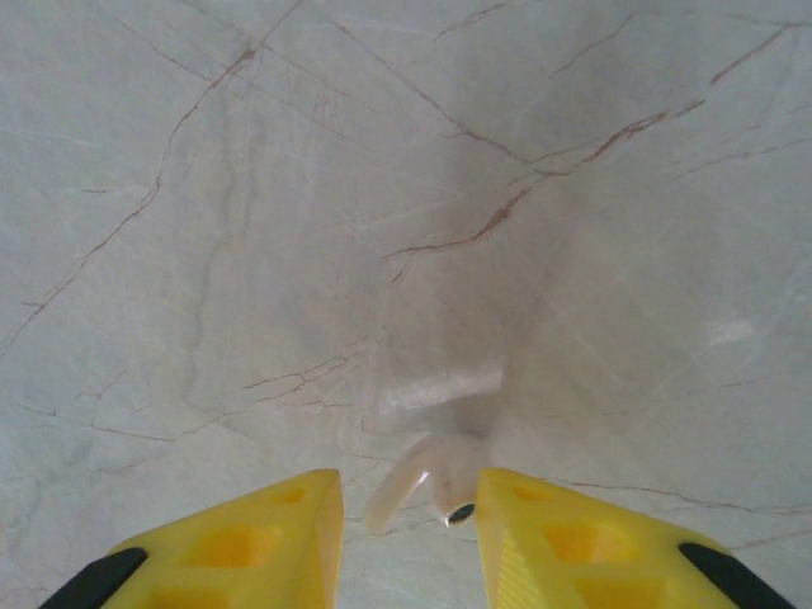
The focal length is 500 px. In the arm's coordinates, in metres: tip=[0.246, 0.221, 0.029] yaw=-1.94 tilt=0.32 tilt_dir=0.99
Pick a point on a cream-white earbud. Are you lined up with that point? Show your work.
Cream-white earbud: at (449, 462)
Going straight down, the gripper lands at: (435, 430)
Gap right in the picture ≈ 0.003 m
Gap up in the picture ≈ -0.006 m
Picture right, in the arm's axes = (cos(yaw), sin(yaw)) = (cos(-1.94), sin(-1.94)) = (-0.361, -0.933)
Picture up, in the arm's axes = (-sin(yaw), cos(yaw)) = (0.933, -0.361)
Move = gap right · picture right + gap up · picture up = 0.003 · (-0.361, -0.933) + (-0.006) · (0.933, -0.361) = (-0.007, -0.001) m
Goal = tip + move = (0.246, 0.221) + (-0.007, -0.001) = (0.239, 0.220) m
Length of the move = √((-0.007)² + (-0.001)²) = 0.007 m
Lined up (within 0.02 m)? 0.007 < 0.02, so yes
